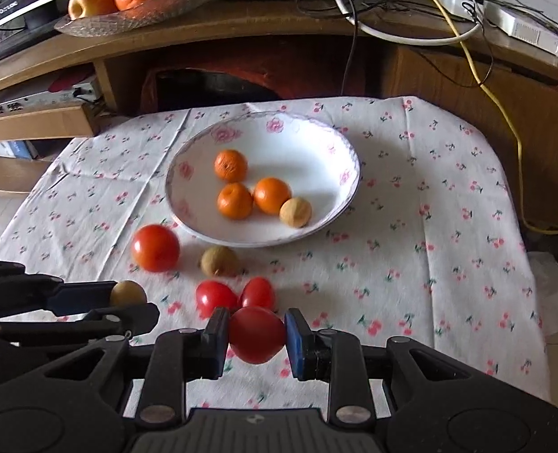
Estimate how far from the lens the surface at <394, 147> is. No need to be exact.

36 cm

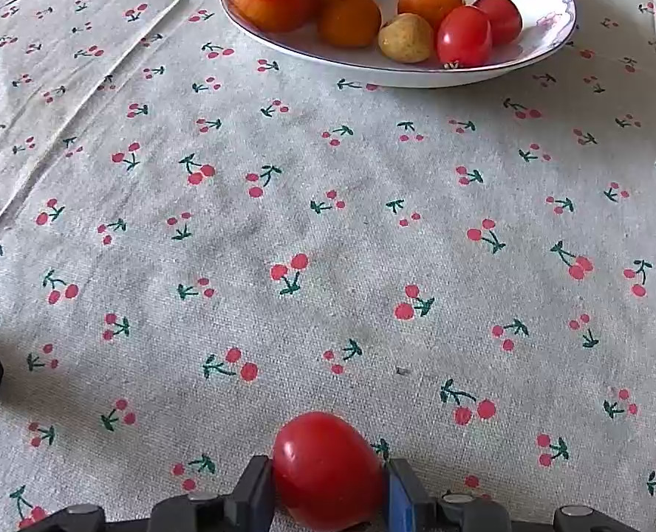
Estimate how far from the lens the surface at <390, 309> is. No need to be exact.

19 cm

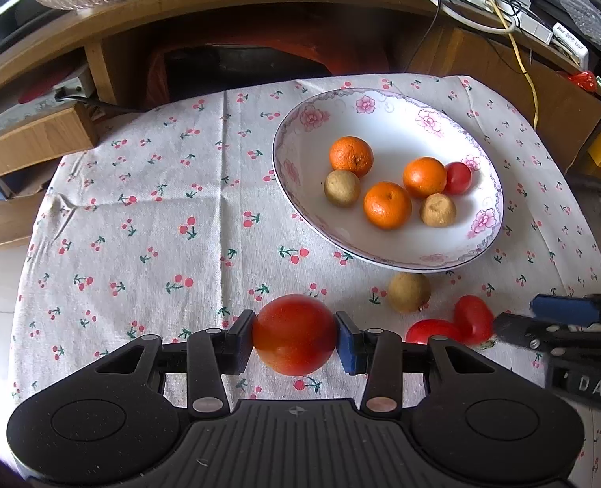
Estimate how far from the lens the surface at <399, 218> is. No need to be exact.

19 cm

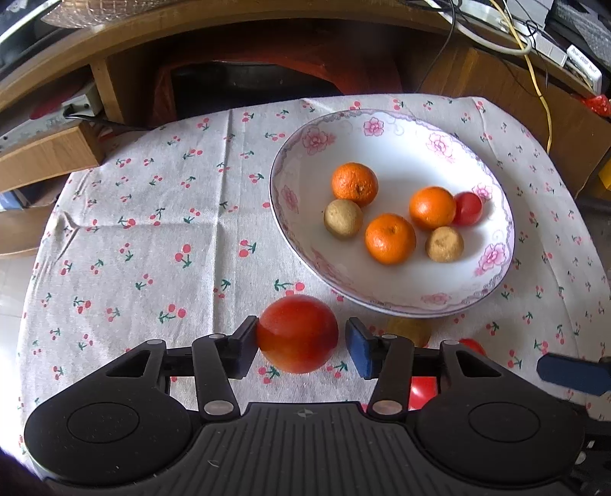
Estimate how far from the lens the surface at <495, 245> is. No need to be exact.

17 cm

